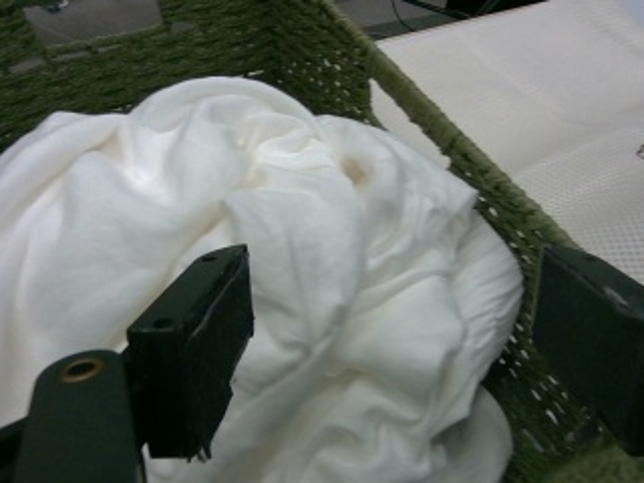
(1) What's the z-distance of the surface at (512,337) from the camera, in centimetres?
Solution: 23.6 cm
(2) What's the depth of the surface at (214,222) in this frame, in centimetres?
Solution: 19.6 cm
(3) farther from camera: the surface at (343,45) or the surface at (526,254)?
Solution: the surface at (343,45)
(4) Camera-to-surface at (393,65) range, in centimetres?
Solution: 26.0 cm
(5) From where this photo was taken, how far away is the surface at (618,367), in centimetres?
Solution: 7.0 cm
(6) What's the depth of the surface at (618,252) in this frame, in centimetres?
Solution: 29.1 cm
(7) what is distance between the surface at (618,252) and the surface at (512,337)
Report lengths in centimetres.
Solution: 12.6 cm
